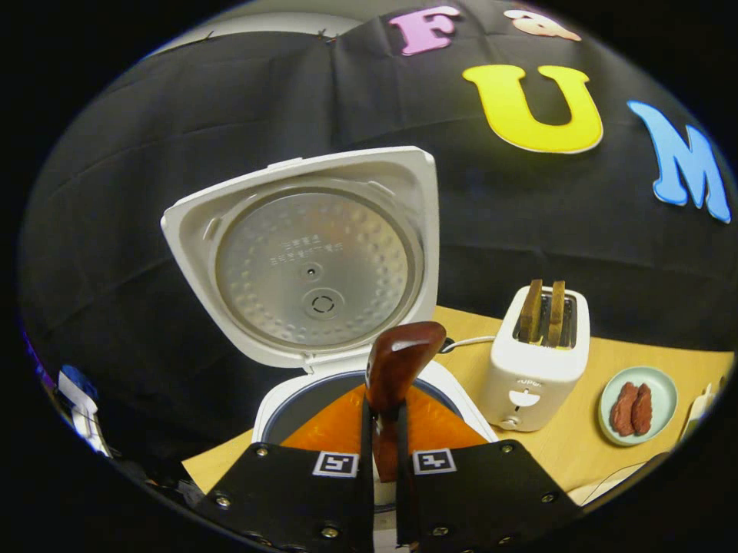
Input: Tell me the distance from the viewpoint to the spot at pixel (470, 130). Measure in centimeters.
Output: 48.8 cm.
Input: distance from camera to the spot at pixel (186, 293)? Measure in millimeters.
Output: 663 mm.
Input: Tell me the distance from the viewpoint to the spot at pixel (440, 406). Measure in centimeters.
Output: 10.3 cm.
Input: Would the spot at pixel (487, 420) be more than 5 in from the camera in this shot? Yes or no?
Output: Yes.
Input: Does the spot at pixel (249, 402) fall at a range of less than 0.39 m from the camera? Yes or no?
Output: No.
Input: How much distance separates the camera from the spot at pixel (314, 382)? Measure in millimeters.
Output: 262 mm.
